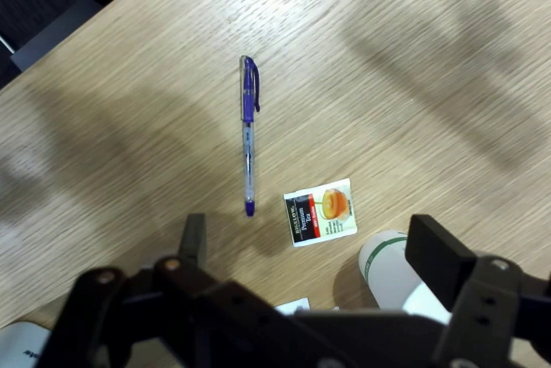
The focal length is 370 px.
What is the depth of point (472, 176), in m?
0.365
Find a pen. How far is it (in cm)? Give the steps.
Position in the image: (249, 68)
Edges: (249, 56), (252, 215)
Span in the image = √((252 - 249)² + (215 - 56)²) = 159 px
Real span ≈ 14.0 cm
Distance = focal length · real span / span in the image = 370 · 14.0 / 159 = 32.6 cm
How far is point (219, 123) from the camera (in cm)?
33.0
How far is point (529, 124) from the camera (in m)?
0.356
